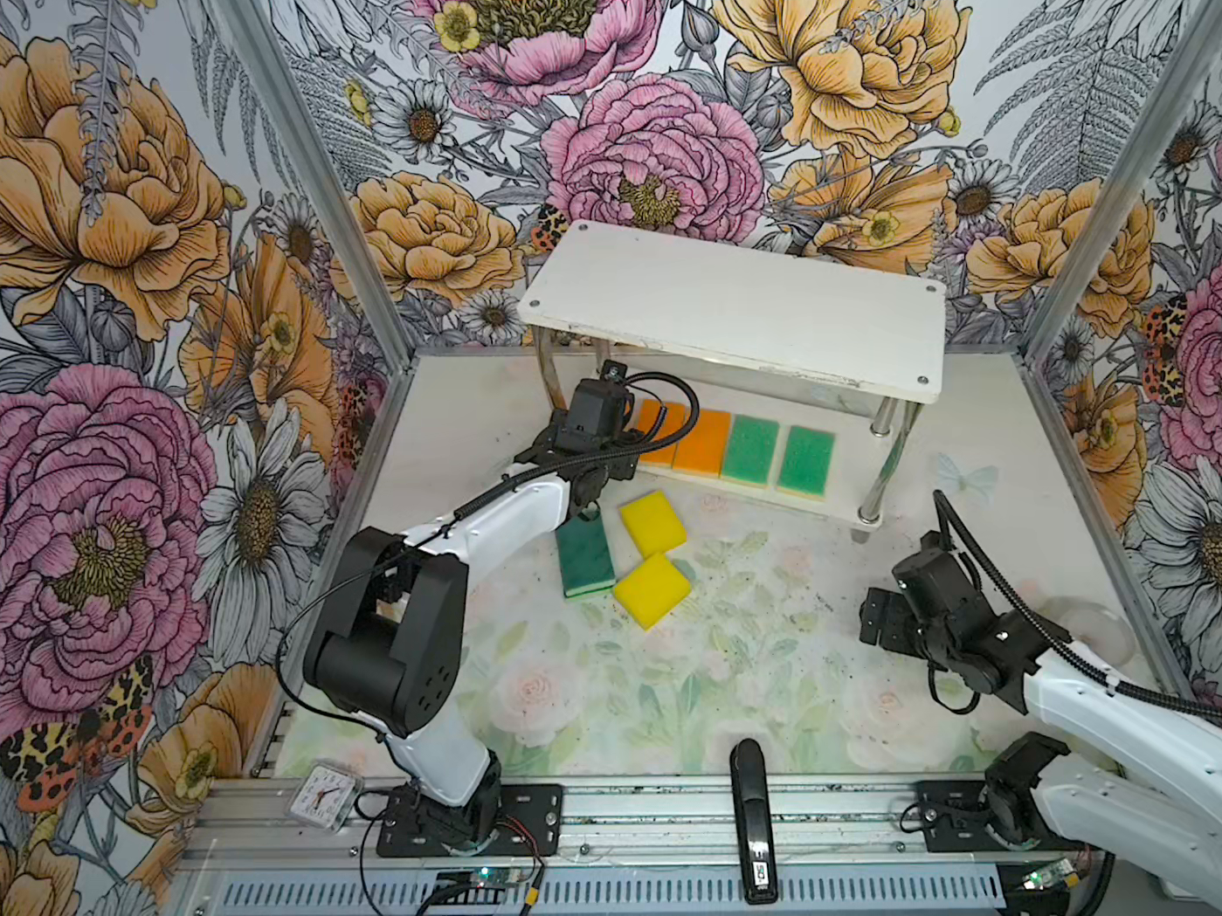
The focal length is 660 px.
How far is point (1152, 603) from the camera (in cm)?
97.0
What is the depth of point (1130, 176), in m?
0.990
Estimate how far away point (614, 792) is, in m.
0.786
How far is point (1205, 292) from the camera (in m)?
0.874
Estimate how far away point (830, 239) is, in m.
1.110
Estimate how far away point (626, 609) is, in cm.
91.1
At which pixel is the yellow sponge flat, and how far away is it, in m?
(655, 586), 0.934 m
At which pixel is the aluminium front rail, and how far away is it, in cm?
(847, 846), 73.8 cm
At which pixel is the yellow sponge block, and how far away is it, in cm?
(655, 526), 99.2 cm
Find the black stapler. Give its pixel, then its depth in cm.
(749, 776), 74.9 cm
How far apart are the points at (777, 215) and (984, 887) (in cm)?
92.4
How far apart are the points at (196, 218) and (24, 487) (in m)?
0.349
